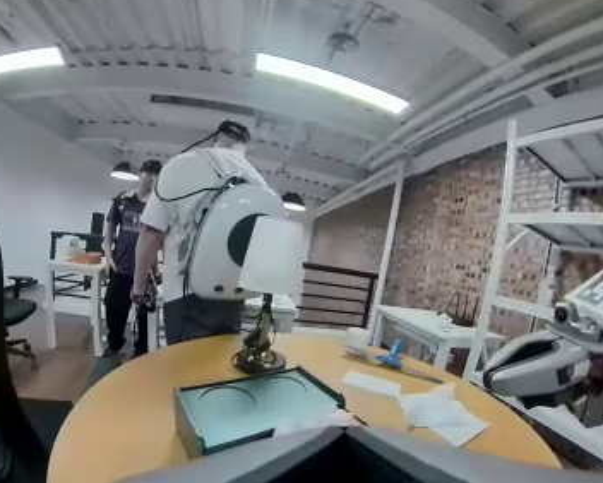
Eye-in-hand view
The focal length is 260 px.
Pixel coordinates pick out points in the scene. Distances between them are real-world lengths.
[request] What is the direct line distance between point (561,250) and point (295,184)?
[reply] Straight line: 15.7 feet.
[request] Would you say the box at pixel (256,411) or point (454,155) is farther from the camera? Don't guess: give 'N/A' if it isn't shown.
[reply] Point (454,155) lies farther out.
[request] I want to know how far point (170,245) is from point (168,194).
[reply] I get 0.6 feet.
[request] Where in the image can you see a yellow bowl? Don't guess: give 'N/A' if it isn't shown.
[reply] N/A
